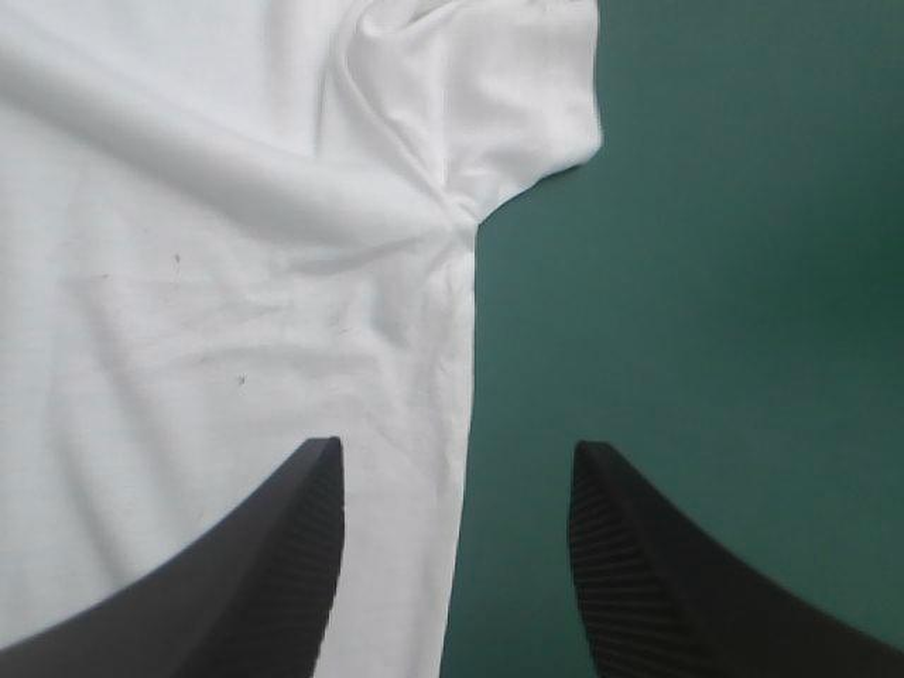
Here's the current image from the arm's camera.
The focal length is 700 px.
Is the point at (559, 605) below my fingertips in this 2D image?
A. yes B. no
A
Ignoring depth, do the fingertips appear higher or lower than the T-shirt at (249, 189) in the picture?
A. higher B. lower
B
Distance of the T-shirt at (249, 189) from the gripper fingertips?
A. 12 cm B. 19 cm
B
